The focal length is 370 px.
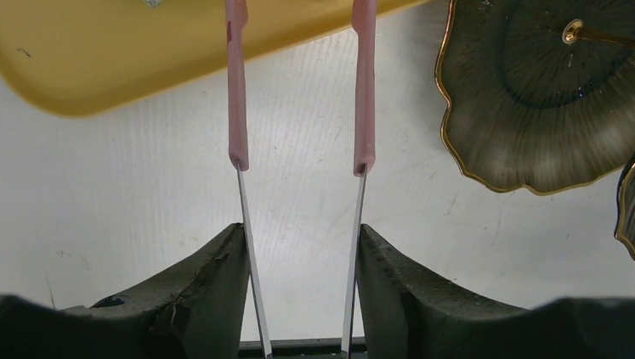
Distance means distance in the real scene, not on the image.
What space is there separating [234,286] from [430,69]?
0.716ft

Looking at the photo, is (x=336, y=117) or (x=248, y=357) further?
(x=248, y=357)

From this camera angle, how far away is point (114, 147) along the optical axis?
0.245 metres

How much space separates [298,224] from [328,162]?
0.210 feet

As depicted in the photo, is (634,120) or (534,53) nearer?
(534,53)

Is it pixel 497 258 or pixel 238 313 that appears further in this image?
pixel 497 258

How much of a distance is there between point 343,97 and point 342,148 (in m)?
0.041

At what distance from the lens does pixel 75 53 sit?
208 millimetres

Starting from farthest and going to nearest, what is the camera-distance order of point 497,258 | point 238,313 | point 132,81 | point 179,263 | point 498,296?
1. point 498,296
2. point 497,258
3. point 132,81
4. point 238,313
5. point 179,263

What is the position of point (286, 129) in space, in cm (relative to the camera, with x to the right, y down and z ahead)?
(-2.2, -3.6, 26.7)

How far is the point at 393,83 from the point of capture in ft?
0.877

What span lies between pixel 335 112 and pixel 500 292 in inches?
13.12

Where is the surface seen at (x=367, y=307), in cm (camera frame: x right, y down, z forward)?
(1.6, 4.1, 11.7)

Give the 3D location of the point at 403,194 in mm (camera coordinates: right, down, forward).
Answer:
(75, 14, 327)

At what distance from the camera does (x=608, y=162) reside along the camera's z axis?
31.5 cm

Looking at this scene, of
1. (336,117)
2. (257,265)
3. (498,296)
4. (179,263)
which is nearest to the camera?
(179,263)

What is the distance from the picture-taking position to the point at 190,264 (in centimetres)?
9.6

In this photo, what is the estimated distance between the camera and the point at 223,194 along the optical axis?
0.285m

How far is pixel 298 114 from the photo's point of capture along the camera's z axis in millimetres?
263

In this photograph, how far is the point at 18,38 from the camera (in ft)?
0.649

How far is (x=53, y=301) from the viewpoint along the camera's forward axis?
30.5 centimetres

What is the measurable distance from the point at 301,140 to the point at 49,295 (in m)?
0.251

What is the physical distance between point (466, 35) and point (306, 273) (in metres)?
0.241
